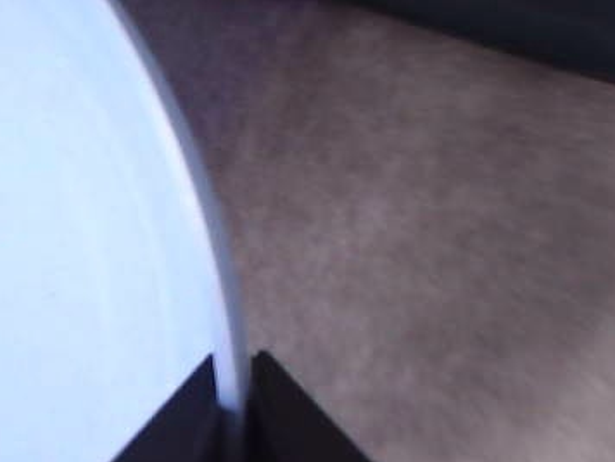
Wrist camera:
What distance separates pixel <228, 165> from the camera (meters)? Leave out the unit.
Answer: 0.249
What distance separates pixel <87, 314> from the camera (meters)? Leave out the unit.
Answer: 0.144
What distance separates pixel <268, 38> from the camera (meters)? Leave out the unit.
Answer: 0.248
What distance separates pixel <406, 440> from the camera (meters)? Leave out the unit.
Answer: 0.225
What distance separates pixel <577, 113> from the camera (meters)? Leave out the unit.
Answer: 0.217
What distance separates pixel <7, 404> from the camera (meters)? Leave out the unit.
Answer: 0.158
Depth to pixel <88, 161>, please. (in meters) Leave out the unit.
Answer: 0.136
